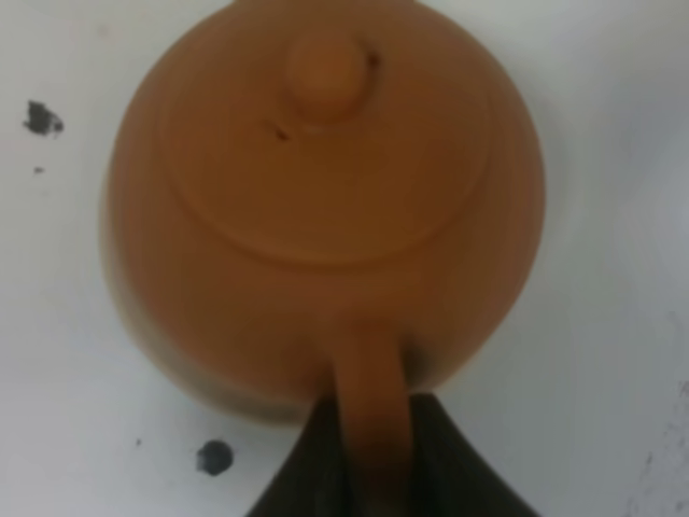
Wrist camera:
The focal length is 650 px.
[request] What depth does the camera see the surface at 451,457 at, in centimeters? Digits only.
[reply] 9.2
[request] I want the depth gap: how far behind the surface at 206,430 is the surface at 617,43, in centimeters? Digits only.
[reply] 2.7
[request] Estimate the true distance between the surface at 608,51 and the surface at 86,136. (in centimeters) Digits only.
[reply] 15.1
